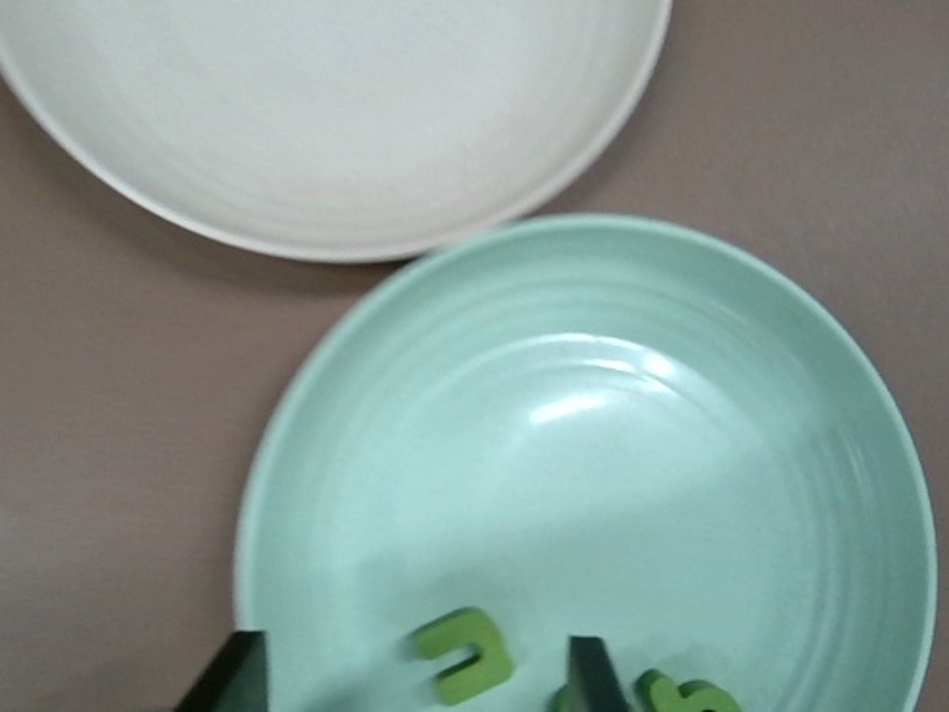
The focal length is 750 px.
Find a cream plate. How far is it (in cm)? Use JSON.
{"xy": [323, 93], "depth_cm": 21.7}
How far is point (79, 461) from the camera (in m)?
0.206
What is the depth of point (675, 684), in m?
0.219
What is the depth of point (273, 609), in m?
0.194
